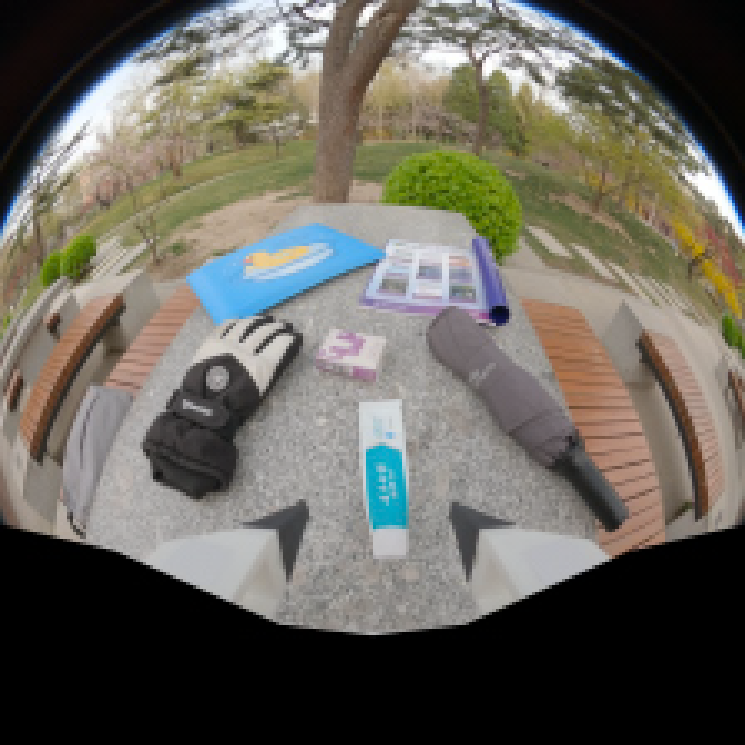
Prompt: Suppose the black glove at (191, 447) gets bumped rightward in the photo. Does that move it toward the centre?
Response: Yes

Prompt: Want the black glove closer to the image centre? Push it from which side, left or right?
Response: Left

